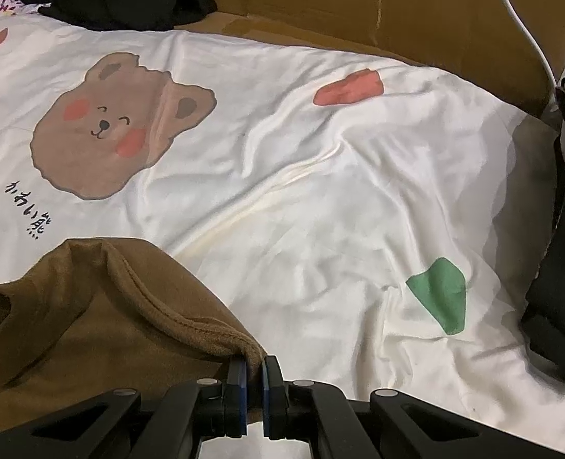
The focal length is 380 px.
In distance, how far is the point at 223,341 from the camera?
135mm

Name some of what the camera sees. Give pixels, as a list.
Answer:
- white cable (524, 29)

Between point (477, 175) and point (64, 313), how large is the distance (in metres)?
0.332

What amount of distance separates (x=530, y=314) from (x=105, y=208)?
13.03 inches

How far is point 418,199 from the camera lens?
0.298 m

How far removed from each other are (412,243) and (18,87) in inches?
20.69

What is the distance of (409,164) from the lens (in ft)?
1.045

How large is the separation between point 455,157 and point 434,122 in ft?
0.147

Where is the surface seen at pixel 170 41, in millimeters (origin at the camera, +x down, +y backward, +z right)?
(-246, -438, -139)

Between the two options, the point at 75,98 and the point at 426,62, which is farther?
the point at 426,62

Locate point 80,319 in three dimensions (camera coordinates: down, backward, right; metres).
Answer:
(0.040, -0.158, -0.094)

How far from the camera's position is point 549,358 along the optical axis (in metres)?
0.205

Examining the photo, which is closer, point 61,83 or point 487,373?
point 487,373

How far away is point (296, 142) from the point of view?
1.084ft

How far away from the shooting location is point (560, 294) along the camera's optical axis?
0.200 m

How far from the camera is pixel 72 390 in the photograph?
149mm

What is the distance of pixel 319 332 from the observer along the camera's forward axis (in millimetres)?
242

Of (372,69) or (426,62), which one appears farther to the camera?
(426,62)
